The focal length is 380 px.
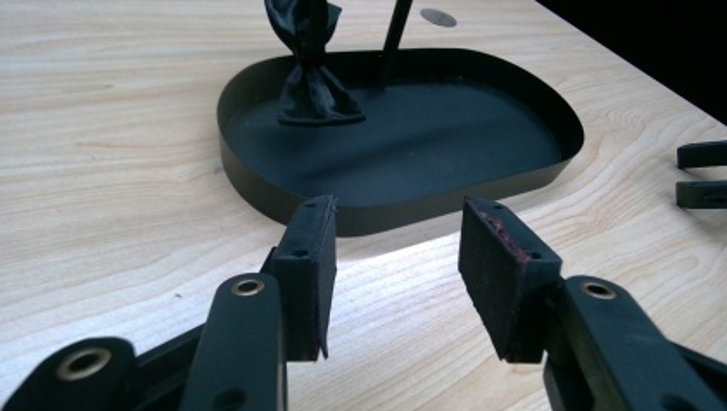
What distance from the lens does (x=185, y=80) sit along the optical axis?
0.939 ft

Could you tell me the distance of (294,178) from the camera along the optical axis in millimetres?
244

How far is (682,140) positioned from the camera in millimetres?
409

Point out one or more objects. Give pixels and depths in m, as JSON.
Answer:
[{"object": "small grey disc", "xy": [437, 18], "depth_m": 0.477}, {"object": "dark cloth", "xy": [311, 90], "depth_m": 0.199}, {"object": "black tray", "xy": [515, 183], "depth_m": 0.265}, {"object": "thin post", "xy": [394, 38], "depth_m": 0.296}]

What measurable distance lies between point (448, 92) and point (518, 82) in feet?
0.234

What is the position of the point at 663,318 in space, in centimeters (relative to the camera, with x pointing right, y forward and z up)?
(19.2, 23.8, -7.2)

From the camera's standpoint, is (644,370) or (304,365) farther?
(304,365)

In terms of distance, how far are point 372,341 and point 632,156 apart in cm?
33.3

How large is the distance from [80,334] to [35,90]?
0.182 m

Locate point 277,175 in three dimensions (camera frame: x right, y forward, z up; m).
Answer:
(-0.056, 0.243, 0.020)

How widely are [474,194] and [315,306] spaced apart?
0.193 meters

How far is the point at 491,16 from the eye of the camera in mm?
525

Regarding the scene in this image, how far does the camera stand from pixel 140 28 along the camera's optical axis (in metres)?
0.317

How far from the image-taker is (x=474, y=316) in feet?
0.684

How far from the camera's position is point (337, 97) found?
0.203 meters

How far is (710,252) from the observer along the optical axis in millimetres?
291

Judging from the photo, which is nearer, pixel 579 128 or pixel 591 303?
pixel 591 303

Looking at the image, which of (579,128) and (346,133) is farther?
(579,128)
